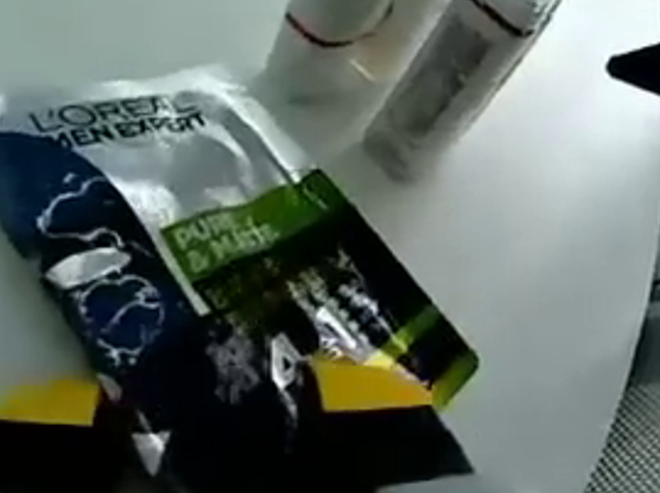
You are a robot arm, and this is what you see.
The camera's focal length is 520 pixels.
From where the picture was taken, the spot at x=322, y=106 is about 9 inches away.
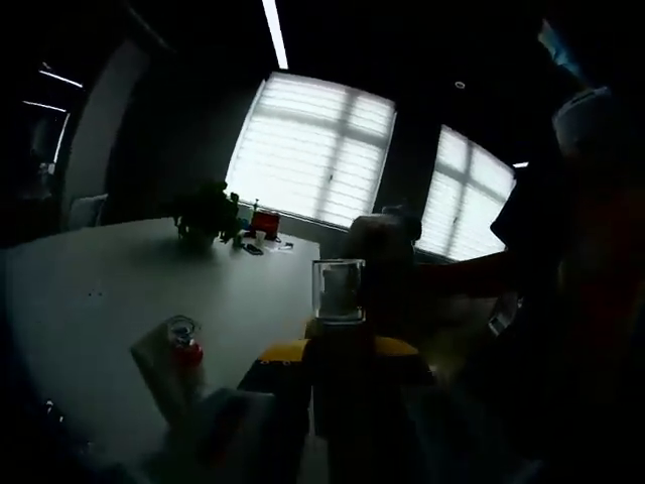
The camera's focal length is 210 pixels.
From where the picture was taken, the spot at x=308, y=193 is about 95 inches away.
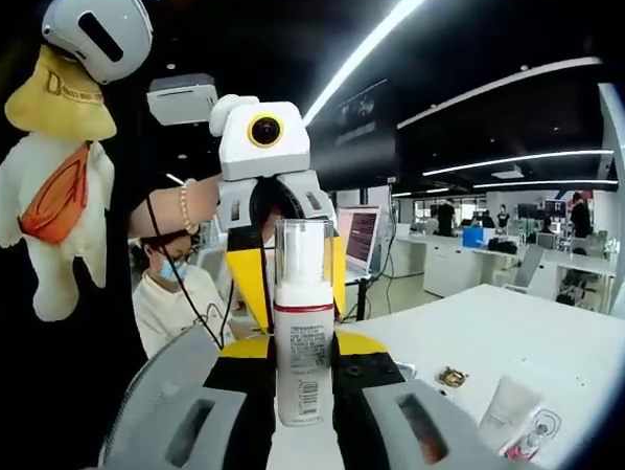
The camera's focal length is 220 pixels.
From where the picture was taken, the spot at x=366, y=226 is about 31 inches away.
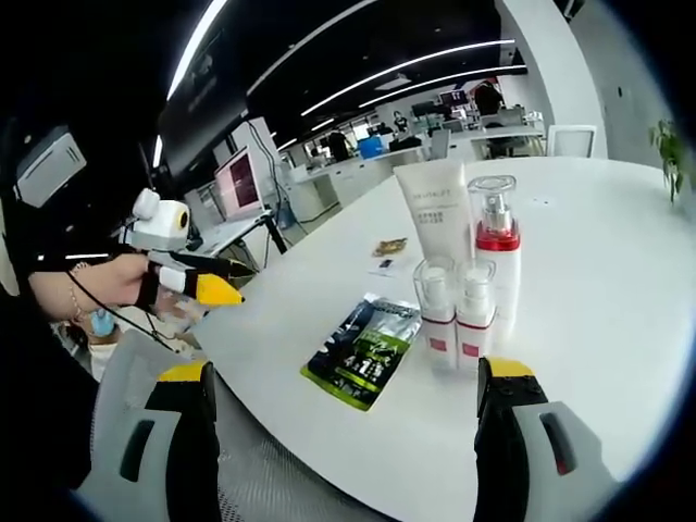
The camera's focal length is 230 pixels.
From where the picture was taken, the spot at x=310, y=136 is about 195 inches away.
